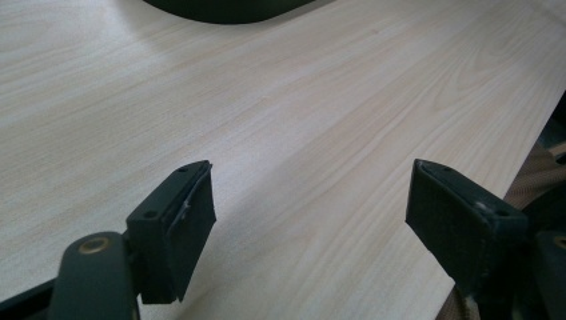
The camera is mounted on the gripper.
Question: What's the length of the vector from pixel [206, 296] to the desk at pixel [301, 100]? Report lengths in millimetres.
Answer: 122 mm

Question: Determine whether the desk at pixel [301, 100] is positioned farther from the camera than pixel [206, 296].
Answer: Yep

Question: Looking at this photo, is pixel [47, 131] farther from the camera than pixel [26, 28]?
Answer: Nope

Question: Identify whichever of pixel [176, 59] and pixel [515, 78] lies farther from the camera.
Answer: Pixel [515, 78]

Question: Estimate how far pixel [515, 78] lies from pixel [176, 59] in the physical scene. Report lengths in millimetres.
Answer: 291 mm

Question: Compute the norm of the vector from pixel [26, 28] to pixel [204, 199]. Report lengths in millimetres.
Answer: 155 mm

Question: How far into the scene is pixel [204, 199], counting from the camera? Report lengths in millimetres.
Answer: 91 mm

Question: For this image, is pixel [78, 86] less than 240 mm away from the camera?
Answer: Yep

